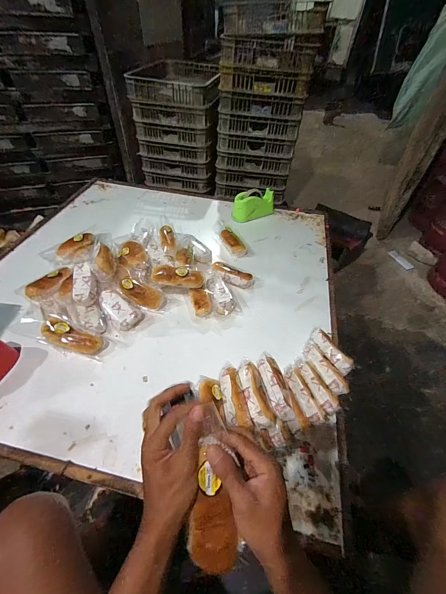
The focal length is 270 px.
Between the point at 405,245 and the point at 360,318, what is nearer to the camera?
the point at 360,318

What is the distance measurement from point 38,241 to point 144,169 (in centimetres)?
74.9

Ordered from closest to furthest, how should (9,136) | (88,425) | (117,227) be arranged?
(88,425)
(117,227)
(9,136)

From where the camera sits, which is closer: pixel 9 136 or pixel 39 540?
pixel 39 540

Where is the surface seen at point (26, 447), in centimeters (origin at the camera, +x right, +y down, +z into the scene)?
(-43.2, 33.1, 59.0)

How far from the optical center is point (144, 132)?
139.5 centimetres

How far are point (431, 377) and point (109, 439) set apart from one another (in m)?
1.126

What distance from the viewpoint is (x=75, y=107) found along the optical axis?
134.3 centimetres

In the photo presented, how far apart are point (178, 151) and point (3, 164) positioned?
0.925 meters

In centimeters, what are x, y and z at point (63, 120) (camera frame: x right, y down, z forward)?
(-81.9, -90.7, 137.6)

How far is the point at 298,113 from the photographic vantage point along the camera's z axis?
1207mm

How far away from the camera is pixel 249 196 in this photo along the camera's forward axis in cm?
113.2

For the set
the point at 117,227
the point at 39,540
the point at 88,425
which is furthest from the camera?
the point at 117,227

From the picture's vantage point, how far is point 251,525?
0.282m

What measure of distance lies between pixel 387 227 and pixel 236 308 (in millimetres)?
1195

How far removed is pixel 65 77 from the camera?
1257 mm

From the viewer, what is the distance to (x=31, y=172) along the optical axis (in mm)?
1486

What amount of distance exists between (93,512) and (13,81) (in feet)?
5.704

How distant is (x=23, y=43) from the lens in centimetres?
114.0

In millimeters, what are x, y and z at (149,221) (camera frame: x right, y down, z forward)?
(-301, -309, 1097)

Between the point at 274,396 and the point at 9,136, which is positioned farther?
the point at 9,136

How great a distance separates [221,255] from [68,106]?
44.86 inches

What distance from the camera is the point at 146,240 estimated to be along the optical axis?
3.474ft
